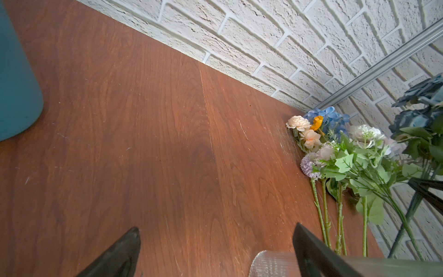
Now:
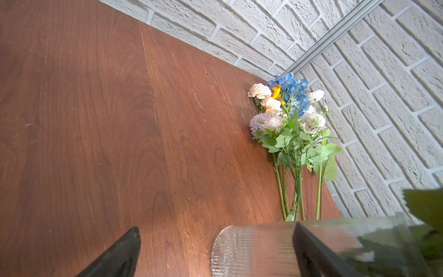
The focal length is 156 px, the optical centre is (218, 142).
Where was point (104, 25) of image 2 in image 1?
[175, 67]
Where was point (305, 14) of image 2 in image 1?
[346, 54]
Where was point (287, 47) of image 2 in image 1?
[325, 81]
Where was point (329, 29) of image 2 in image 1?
[371, 66]
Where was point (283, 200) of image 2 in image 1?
[326, 238]
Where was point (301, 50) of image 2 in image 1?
[339, 84]
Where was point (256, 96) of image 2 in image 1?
[296, 128]
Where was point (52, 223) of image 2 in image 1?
[141, 231]
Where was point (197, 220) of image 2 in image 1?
[246, 247]
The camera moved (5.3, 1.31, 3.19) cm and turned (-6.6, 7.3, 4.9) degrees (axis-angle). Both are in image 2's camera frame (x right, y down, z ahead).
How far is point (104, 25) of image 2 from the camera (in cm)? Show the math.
Same point in image 1: (175, 67)
Lens distortion: small, but non-square pixels can throw off triangulation
Depth ≈ 28.5 cm
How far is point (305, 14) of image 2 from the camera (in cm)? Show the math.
Same point in image 1: (346, 54)
Lens distortion: small, but non-square pixels can throw off triangulation
Depth ≈ 48.8 cm
